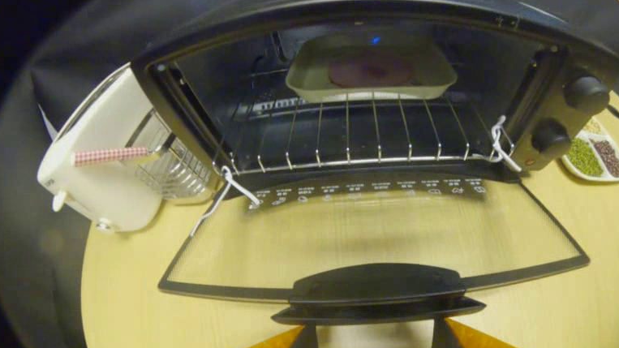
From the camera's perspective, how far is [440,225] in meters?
0.199

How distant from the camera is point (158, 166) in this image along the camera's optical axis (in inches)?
9.94

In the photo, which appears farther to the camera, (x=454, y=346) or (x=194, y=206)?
(x=194, y=206)

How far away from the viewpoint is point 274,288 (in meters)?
0.199

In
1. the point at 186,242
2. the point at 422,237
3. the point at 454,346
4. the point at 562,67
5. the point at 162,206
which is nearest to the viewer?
the point at 454,346

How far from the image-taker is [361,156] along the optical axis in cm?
22.7

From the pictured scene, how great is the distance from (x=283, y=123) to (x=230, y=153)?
0.070 metres

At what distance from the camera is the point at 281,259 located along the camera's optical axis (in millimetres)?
217

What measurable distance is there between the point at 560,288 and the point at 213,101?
0.363 meters

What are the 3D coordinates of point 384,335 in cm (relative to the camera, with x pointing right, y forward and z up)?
(5.1, 15.2, -13.6)

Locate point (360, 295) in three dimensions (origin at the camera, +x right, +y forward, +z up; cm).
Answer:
(2.3, 11.1, -6.6)

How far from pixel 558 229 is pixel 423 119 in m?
0.190

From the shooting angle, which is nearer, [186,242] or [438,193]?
[438,193]

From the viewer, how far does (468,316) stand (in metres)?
0.143

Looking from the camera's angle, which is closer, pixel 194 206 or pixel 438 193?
pixel 438 193

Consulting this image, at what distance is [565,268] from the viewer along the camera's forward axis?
5.14 inches

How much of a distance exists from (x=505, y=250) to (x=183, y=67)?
0.306 meters

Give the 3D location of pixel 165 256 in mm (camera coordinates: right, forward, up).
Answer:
(-171, 253, -96)

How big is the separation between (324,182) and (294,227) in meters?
0.057

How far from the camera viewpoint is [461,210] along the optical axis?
0.202 m

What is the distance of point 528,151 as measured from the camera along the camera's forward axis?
0.174 meters

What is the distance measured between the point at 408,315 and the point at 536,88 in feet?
0.652

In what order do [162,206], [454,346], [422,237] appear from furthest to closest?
[162,206] → [422,237] → [454,346]
